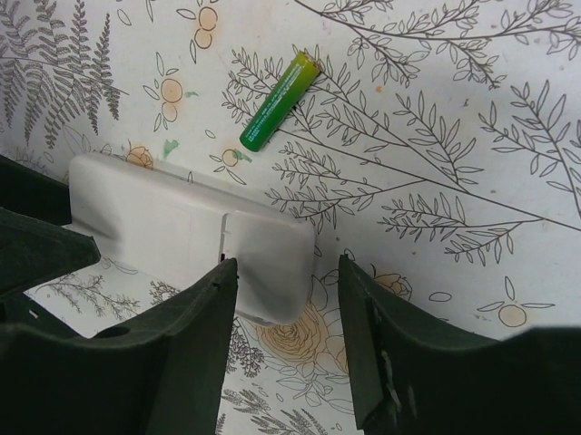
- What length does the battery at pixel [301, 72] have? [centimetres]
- 4.2 cm
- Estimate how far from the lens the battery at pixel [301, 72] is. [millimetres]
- 129 mm
